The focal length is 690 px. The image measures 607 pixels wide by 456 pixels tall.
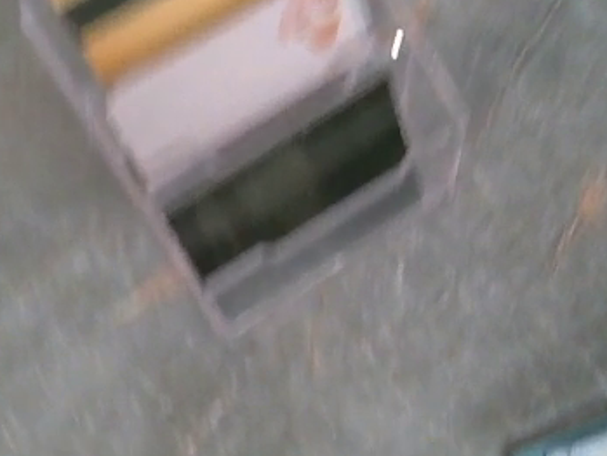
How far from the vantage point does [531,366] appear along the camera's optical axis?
0.261m

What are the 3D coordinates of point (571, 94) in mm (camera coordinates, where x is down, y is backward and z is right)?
(-52, -280, 105)

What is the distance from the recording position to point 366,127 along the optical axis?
224mm

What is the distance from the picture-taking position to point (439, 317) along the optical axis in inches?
10.21

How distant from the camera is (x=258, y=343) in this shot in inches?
9.82

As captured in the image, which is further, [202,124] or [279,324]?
[279,324]

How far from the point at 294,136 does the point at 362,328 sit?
3.15 inches

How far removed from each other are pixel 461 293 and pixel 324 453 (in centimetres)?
7.8

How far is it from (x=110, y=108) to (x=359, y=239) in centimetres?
10.6

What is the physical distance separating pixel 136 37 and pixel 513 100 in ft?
0.493

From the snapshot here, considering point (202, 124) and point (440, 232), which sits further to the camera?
point (440, 232)

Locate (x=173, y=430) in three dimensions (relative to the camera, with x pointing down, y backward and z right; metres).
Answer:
(0.073, -0.241, -0.047)

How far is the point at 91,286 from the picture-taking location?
0.804 ft

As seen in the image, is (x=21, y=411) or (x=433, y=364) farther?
(x=433, y=364)

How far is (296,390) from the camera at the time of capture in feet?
0.815

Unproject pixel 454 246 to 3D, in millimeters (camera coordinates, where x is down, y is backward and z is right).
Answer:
(7, -265, 57)

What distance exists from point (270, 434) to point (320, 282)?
2.28 inches

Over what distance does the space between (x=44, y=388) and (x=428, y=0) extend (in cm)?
21.0

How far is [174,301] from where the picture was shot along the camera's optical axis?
24.8 centimetres

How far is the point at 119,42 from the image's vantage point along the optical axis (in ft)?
0.679

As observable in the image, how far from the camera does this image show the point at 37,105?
253mm

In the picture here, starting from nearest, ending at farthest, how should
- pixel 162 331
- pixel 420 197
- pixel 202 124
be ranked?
pixel 202 124, pixel 162 331, pixel 420 197

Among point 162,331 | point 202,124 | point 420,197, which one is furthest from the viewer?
point 420,197
